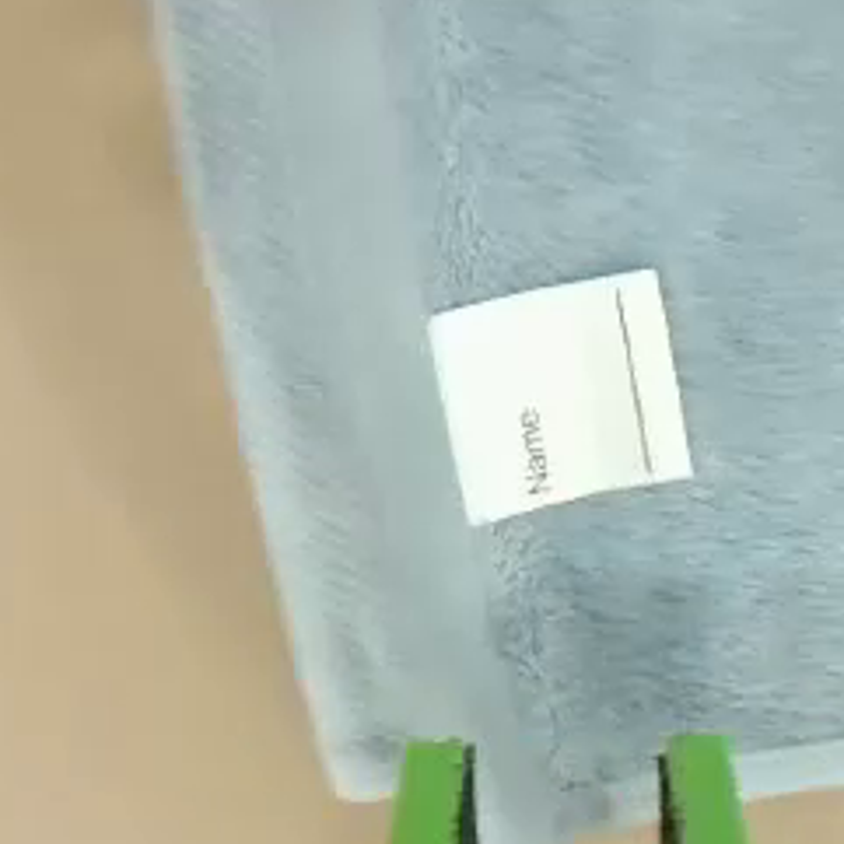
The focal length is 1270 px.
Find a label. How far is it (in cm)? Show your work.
Location: (562, 393)
Endpoints: (444, 421), (673, 370)
Apparent span = sqrt((673 - 444)^2 + (421 - 370)^2) = 235 px
Actual span ≈ 3.5 cm
Distance = focal length * actual span / apparent span = 1270 * 3.5 / 235 = 18.9 cm
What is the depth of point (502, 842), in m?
0.212
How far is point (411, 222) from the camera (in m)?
0.182
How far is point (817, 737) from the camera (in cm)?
20.1
